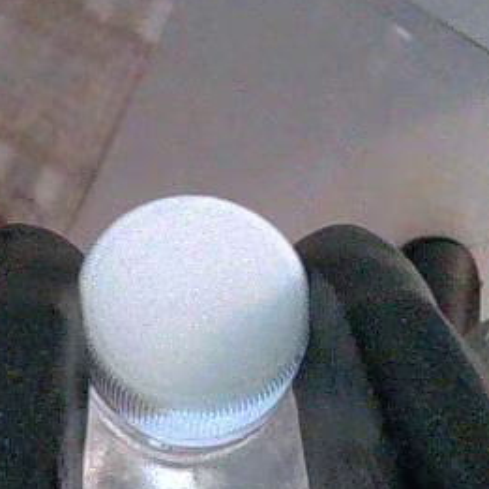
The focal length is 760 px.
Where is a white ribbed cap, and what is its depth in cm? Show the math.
Position in the image: (195, 317)
Edge pixels: (194, 197), (194, 444)
Size in pixels = 444 - 197 = 247 px
Real size ≈ 2.9 cm
Distance = focal length × real size / size in pixels = 760 × 2.9 / 247 = 8.9 cm
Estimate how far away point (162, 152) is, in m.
0.651
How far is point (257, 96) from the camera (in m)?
0.630
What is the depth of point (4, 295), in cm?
7.7
